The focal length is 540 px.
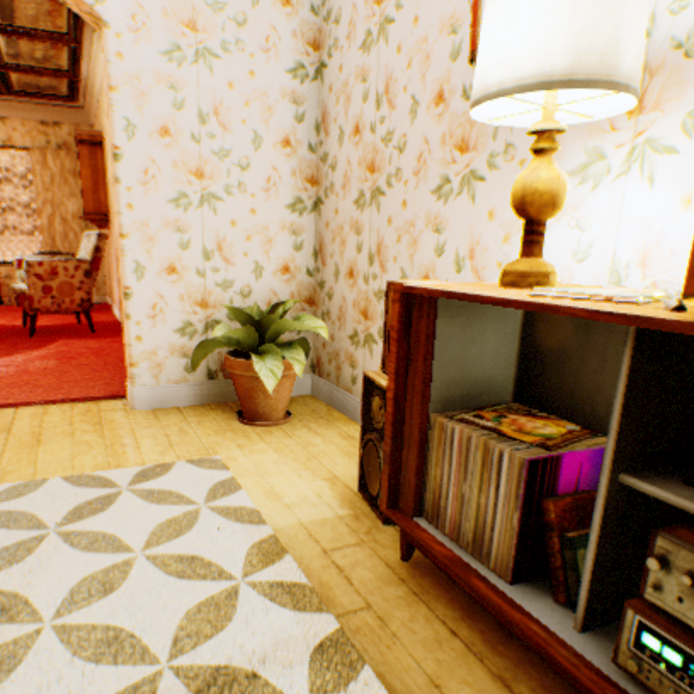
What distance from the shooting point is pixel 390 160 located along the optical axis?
9.97ft

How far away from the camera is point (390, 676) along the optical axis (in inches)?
54.0

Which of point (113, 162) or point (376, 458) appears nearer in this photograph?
point (376, 458)

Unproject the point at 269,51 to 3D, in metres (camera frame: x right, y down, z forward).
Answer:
(-0.51, -1.84, 3.62)

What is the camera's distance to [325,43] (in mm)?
3668

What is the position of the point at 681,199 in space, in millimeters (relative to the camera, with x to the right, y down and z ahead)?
(940, -404, 1678)

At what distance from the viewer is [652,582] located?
3.58 ft

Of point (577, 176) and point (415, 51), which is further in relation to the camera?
point (415, 51)

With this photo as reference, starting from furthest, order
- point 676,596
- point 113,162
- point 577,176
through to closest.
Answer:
point 113,162
point 577,176
point 676,596

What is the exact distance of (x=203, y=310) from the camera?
368 centimetres

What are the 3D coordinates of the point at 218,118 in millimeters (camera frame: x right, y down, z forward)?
(-822, -1417, 3541)

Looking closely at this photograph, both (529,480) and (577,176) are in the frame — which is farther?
(577,176)

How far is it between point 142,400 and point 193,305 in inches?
28.8

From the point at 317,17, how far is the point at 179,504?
3.19 metres

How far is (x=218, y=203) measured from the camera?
3619 mm

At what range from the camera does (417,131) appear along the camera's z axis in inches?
111

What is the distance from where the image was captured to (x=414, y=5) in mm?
2803

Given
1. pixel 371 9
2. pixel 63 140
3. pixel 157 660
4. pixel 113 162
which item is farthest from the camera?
pixel 63 140

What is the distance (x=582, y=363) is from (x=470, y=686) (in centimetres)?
96

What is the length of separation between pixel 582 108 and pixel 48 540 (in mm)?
2287

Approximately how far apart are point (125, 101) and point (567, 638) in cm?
346

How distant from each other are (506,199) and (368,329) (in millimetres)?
1250

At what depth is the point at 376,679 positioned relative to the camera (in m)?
1.33
